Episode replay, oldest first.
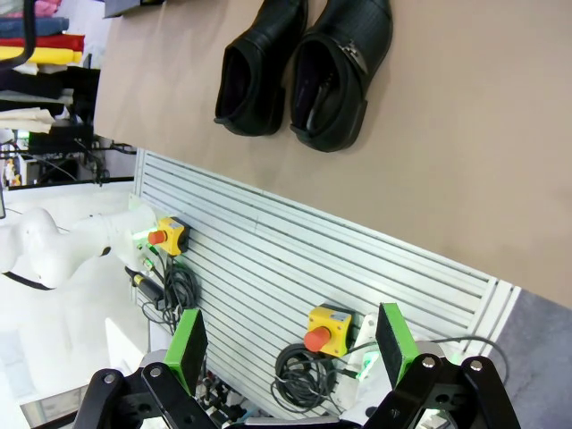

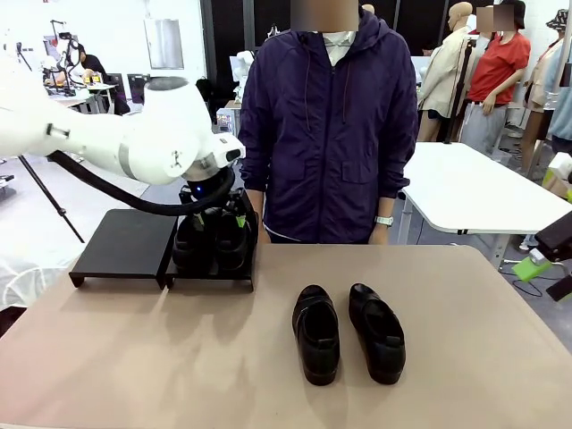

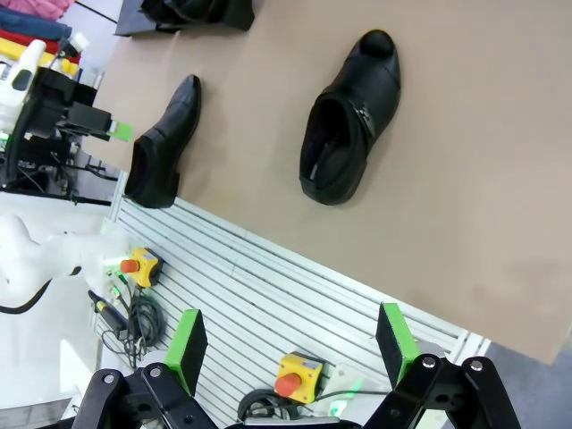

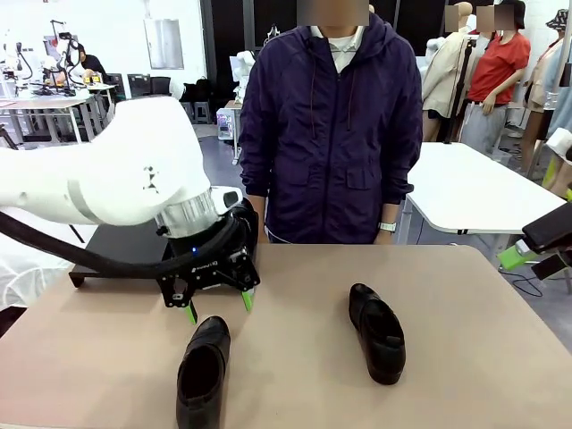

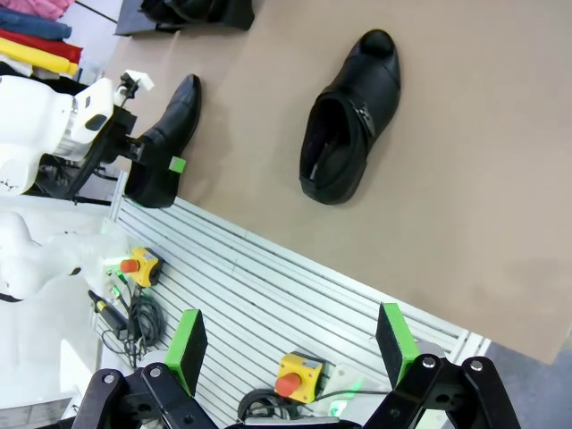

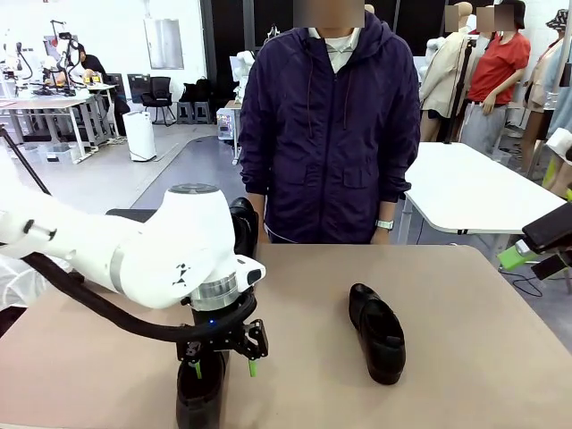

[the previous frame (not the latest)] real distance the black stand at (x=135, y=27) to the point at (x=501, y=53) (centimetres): 78.0
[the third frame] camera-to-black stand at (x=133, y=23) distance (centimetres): 64.9
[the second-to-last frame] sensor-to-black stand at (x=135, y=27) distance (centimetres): 64.4
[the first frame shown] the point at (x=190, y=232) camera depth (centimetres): 84.9
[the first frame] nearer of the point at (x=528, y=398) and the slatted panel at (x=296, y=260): slatted panel at (x=296, y=260)
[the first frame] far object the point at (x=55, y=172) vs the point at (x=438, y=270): point at (x=55, y=172)
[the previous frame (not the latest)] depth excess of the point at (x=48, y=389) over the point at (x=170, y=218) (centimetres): 83.6
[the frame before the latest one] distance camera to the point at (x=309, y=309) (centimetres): 61.8
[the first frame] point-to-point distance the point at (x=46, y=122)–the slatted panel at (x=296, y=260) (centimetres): 172.3
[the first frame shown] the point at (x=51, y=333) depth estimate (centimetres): 108.8
